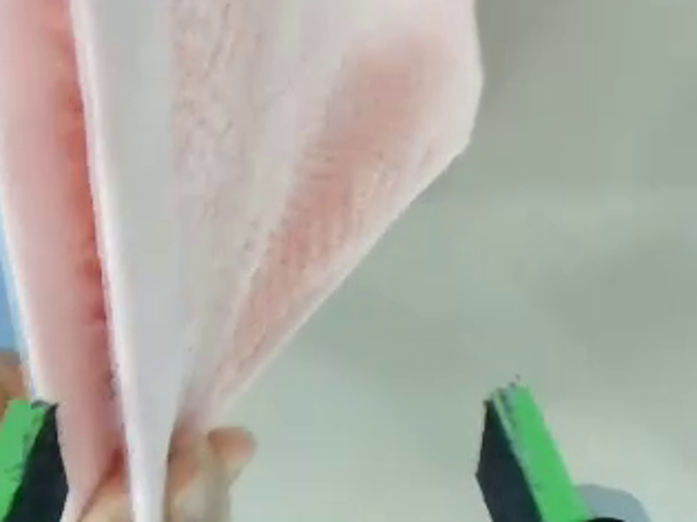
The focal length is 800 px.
I need the depth offset of the spot at pixel <288, 401> relative to the spot at pixel <680, 122>, please. (Unit: centimeters)
16.3
What is the true 3D distance from the spot at pixel <680, 122> to the spot at pixel <671, 102>? (Unit: centimeters)
1.5
What's the z-distance of the spot at pixel <518, 220> from the camera? (Unit: centimeters)
55.1
Say whether the spot at pixel <682, 366> is located less than 20 centimeters from the camera that shot this.
No.
How far into the scene is the spot at pixel <671, 102>, counting from the camera? (Unit: centimeters)
49.3
Could you tell me how far apart the spot at pixel <574, 138> and the spot at pixel <607, 332> really are? (Unit: centimeters)
14.5
